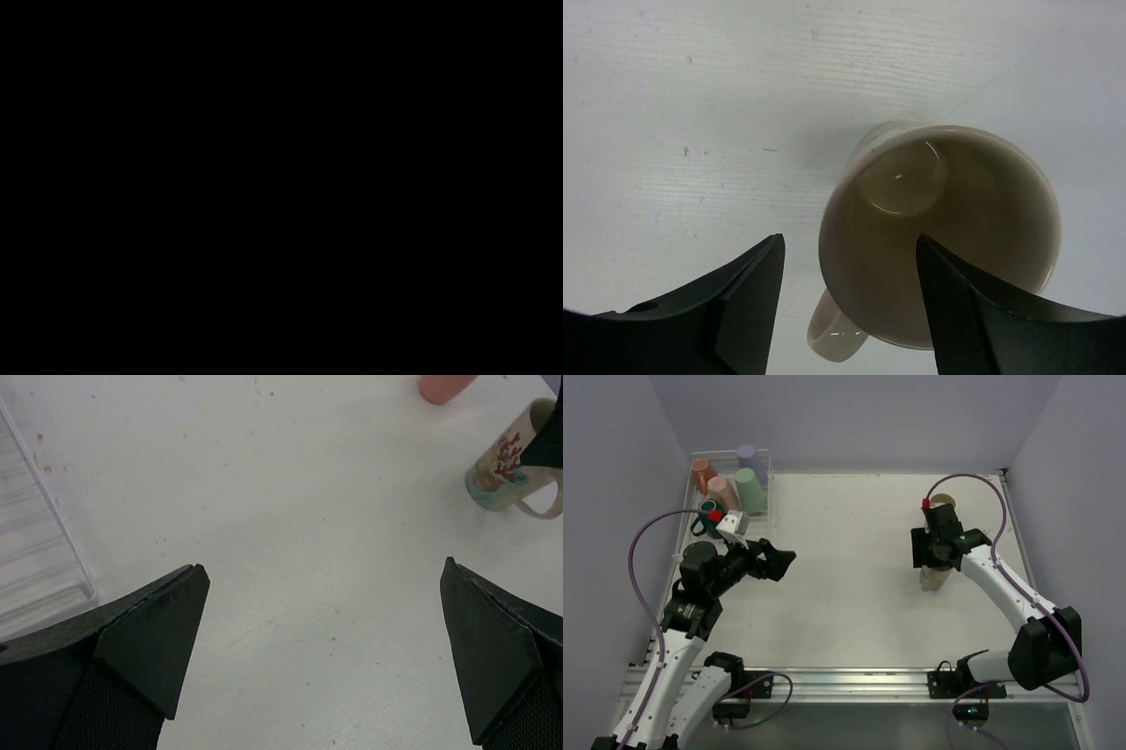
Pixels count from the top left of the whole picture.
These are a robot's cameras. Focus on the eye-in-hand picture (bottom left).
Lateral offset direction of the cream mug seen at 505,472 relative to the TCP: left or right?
Pretty sure it's right.
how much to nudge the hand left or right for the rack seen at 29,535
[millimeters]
That's 265 mm left.
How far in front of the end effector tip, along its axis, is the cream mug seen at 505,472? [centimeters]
30.1 cm forward.
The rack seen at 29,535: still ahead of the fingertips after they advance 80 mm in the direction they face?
yes
